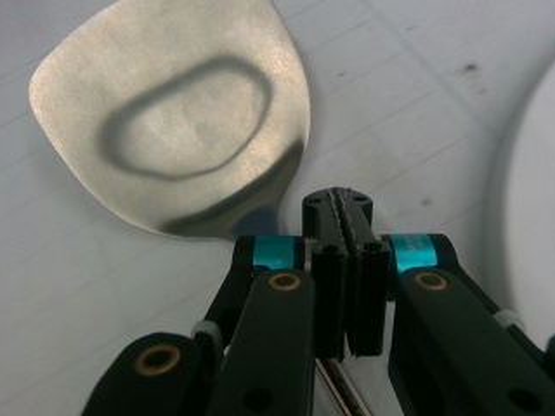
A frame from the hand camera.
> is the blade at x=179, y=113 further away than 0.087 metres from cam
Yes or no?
Yes
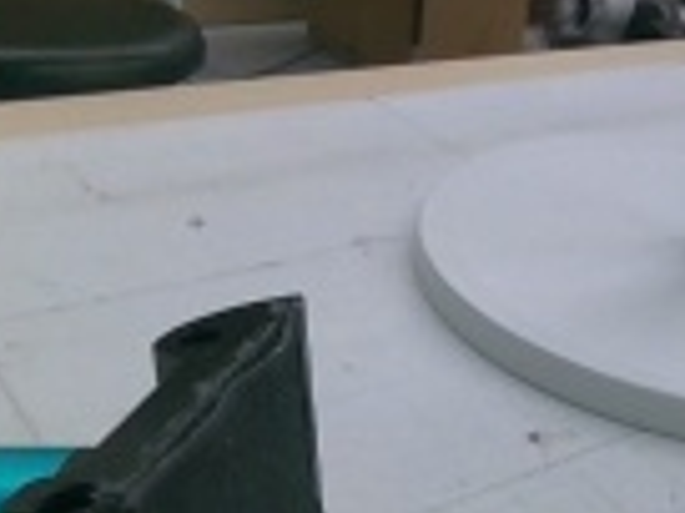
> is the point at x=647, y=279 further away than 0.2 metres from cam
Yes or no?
Yes
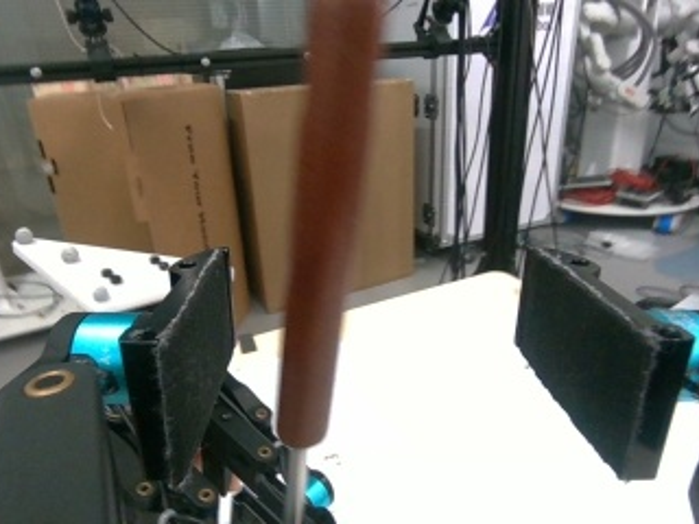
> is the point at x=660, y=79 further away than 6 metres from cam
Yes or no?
No
